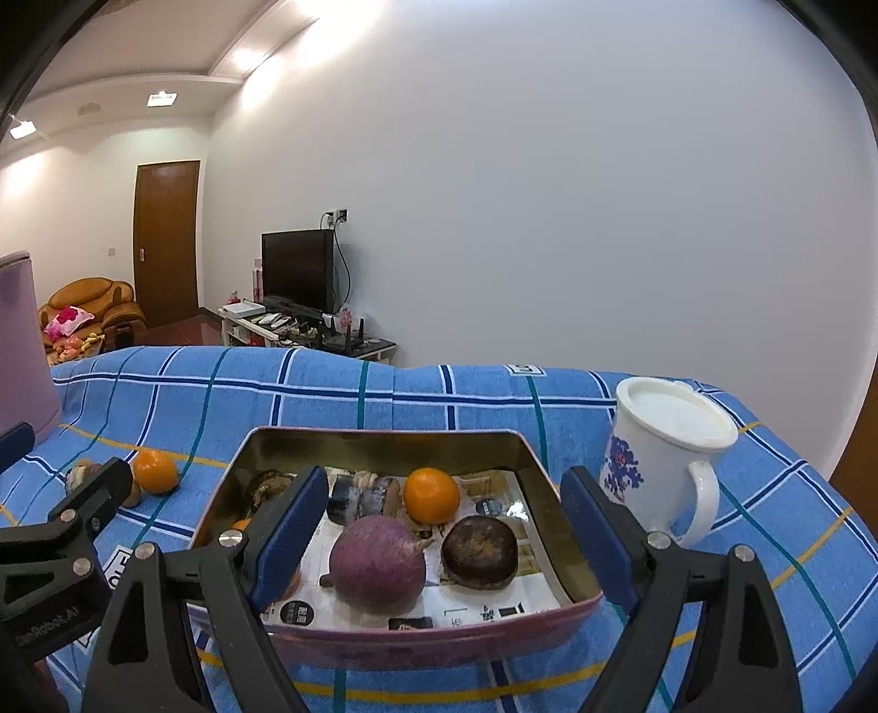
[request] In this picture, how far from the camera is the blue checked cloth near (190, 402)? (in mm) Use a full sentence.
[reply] The distance between the lens and the blue checked cloth near (190, 402) is 262 millimetres.
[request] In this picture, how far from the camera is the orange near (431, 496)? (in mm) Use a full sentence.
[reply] The distance between the lens and the orange near (431, 496) is 201 millimetres.
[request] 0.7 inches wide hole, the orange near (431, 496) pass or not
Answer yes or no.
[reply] No.
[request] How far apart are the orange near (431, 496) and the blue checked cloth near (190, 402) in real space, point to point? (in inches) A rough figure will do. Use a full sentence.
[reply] The distance from the orange near (431, 496) to the blue checked cloth near (190, 402) is 10 inches.
